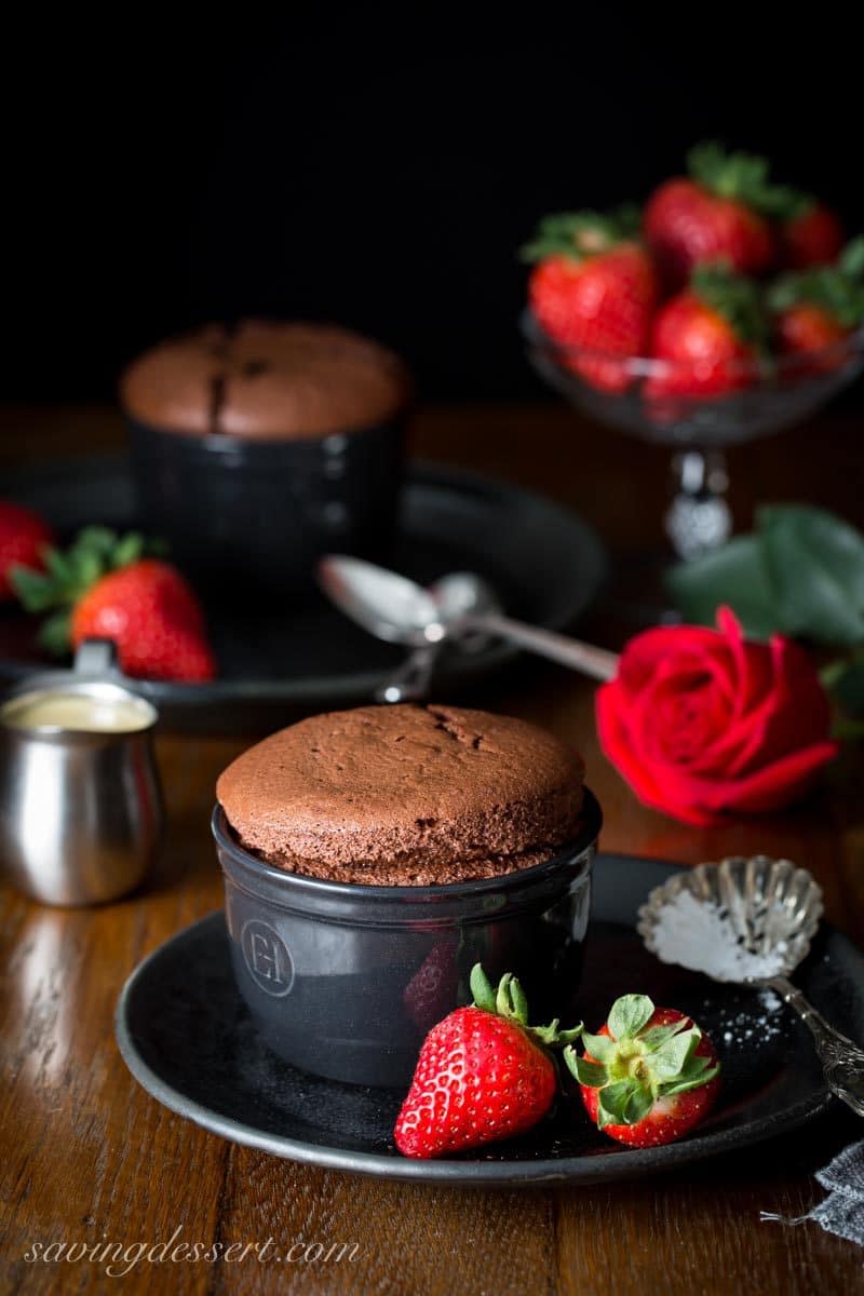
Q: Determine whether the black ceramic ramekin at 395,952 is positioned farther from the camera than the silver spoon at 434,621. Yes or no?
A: No.
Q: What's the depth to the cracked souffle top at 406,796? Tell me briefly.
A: Depth: 59.9 cm.
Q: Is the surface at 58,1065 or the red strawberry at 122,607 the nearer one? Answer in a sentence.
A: It looks like the surface at 58,1065 is nearer.
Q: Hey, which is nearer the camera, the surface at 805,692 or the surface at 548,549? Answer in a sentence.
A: That would be the surface at 805,692.
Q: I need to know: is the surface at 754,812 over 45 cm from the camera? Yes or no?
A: Yes.
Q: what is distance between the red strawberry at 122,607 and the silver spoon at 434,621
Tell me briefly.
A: Straight line: 12.3 cm.
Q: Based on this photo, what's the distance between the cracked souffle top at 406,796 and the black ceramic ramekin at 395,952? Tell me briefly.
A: Just about 3.7 cm.
